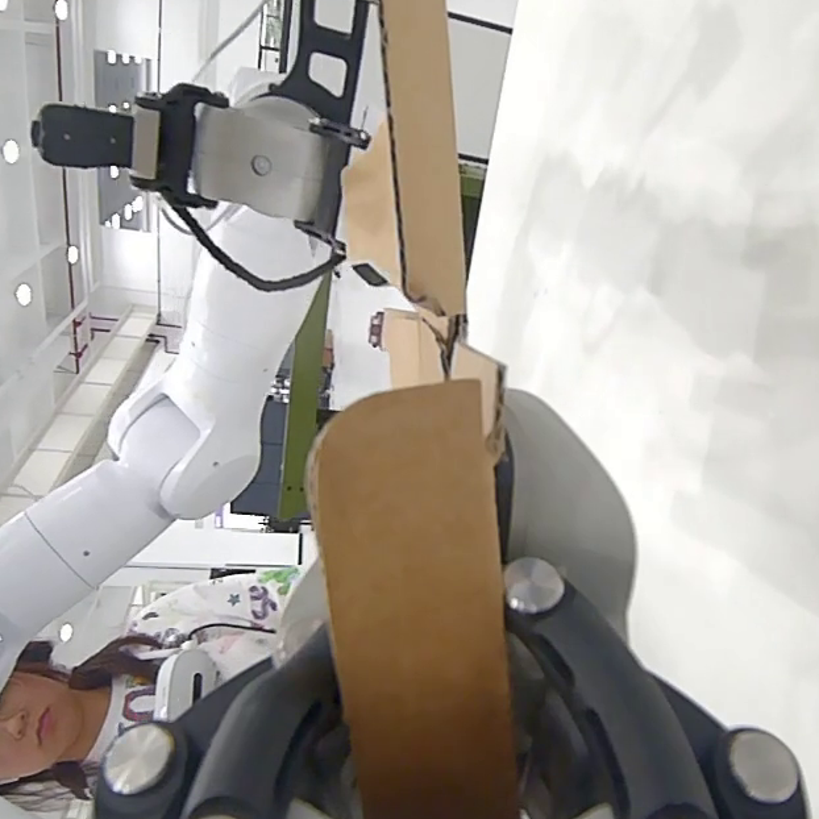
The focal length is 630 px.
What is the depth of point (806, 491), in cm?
23.6
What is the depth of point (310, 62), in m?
0.323
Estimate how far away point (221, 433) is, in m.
0.519
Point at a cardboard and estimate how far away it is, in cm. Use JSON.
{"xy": [404, 481], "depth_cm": 8.1}
